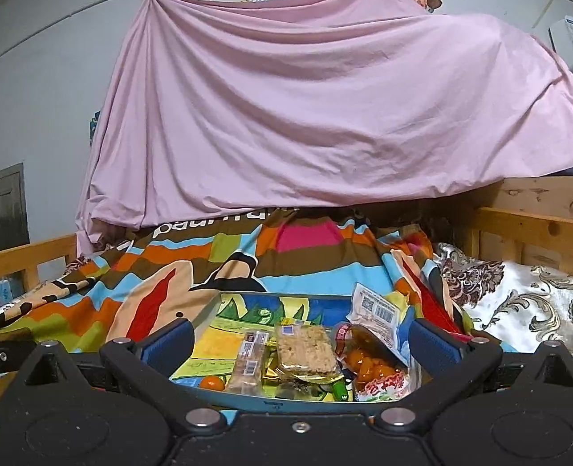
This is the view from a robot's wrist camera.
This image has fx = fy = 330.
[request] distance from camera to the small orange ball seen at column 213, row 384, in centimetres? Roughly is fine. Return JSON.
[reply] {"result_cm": 39}
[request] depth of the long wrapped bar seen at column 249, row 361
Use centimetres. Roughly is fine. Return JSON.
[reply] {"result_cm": 43}
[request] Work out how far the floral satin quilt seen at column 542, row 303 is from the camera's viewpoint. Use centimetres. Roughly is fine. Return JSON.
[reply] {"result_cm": 34}
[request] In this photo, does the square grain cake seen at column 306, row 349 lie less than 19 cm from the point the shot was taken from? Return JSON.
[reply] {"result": false}
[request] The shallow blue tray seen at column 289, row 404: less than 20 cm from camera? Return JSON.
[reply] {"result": false}
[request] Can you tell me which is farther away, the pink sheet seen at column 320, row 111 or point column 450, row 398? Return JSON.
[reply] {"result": "pink sheet seen at column 320, row 111"}
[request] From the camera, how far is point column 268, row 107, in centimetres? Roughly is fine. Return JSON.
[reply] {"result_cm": 84}
